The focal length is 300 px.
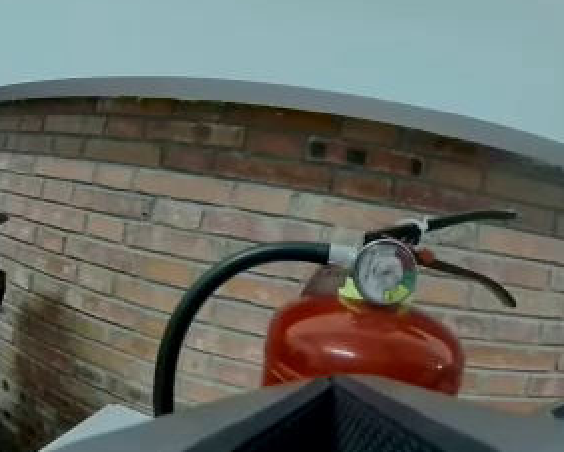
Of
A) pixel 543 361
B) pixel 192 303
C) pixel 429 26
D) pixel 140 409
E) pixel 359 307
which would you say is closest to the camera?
pixel 359 307

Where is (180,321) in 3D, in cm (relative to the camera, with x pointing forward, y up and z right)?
(18.8, -6.1, -6.6)

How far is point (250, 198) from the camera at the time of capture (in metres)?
0.599

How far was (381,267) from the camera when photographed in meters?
0.163

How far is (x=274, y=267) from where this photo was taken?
0.580 metres

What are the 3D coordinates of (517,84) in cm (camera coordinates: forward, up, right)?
(37.8, 23.9, 37.8)

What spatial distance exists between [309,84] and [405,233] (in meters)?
0.351

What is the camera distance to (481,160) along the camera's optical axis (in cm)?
52.0

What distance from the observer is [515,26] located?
1.240 ft

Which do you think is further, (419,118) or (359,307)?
(419,118)

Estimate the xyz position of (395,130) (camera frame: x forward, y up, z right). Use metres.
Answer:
(0.556, 0.193, 0.222)

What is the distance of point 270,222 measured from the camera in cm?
58.9

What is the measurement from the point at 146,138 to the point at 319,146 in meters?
0.389

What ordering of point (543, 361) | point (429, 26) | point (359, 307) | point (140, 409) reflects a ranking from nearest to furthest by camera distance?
point (359, 307), point (429, 26), point (543, 361), point (140, 409)

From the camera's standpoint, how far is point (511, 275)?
0.494 metres

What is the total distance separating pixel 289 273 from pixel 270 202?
0.145 metres

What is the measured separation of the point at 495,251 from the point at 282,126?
501 millimetres

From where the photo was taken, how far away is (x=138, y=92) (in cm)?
58.3

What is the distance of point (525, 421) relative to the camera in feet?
0.189

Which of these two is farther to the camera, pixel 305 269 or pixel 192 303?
pixel 305 269

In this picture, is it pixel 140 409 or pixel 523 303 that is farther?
pixel 140 409

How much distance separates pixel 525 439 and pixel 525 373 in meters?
0.660

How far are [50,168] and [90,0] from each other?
1.370ft
